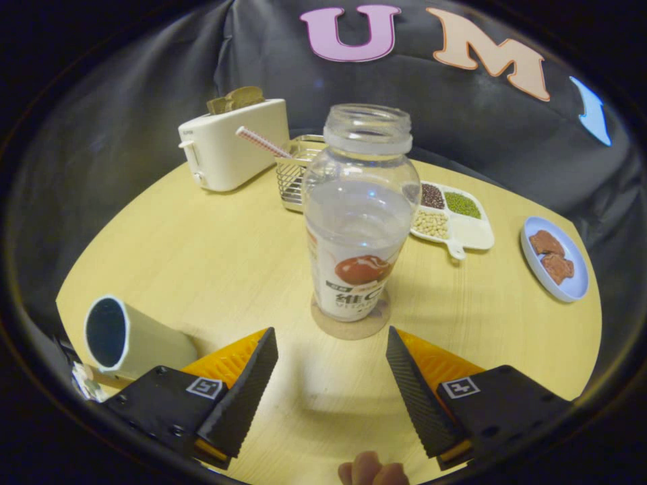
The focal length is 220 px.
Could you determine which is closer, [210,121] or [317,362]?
[317,362]

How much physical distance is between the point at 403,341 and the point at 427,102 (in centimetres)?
61.0

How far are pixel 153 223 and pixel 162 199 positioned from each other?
100 mm

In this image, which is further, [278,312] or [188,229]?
[188,229]

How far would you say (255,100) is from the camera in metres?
0.346

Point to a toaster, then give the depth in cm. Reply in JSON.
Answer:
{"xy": [233, 143], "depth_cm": 32.5}

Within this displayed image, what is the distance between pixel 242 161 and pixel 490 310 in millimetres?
473

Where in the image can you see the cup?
(129, 337)

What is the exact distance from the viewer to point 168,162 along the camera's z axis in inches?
24.38

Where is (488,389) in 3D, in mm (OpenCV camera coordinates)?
(62, 65, 47)

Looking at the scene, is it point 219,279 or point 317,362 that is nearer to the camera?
point 317,362

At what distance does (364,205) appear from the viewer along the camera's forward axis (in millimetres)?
88

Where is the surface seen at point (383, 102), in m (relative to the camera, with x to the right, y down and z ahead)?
(0.153, -0.446, 0.476)

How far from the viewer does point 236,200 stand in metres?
0.368

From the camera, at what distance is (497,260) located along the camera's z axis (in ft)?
0.801

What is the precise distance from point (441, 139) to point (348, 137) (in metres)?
0.580

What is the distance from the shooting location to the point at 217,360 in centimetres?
9.2

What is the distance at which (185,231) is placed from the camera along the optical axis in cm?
32.2

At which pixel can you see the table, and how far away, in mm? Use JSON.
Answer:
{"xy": [199, 256], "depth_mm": 280}

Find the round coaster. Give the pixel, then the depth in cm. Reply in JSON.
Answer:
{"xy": [350, 326], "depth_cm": 19.7}

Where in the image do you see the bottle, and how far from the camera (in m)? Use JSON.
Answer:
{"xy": [360, 215], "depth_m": 0.090}

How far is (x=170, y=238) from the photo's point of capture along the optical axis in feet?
1.023
